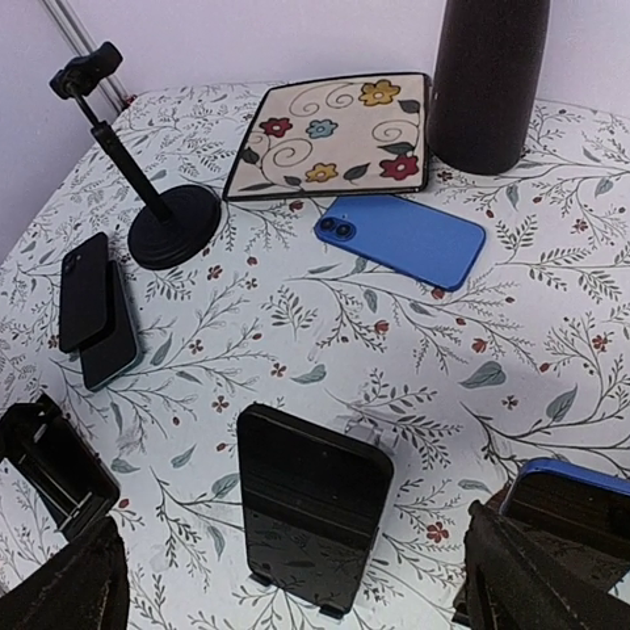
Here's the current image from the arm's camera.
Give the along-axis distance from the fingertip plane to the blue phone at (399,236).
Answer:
Projected onto the approach axis, the distance from the fingertips to the blue phone at (399,236) comes to 30.2 cm.
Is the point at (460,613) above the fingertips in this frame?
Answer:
No.
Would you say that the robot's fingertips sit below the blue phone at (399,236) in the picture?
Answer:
Yes.
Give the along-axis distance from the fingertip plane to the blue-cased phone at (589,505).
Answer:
Projected onto the approach axis, the distance from the fingertips to the blue-cased phone at (589,505) comes to 2.7 cm.
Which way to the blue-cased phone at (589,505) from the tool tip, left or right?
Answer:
The side of the gripper that the blue-cased phone at (589,505) is on is the right.
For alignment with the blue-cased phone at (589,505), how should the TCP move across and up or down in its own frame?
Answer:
In the end effector's frame, pointing the fingers straight at the blue-cased phone at (589,505) calls for a shift of 11.5 cm right and 3.7 cm down.
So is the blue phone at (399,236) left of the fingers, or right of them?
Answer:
In the photo, the blue phone at (399,236) is found to the right of the gripper.
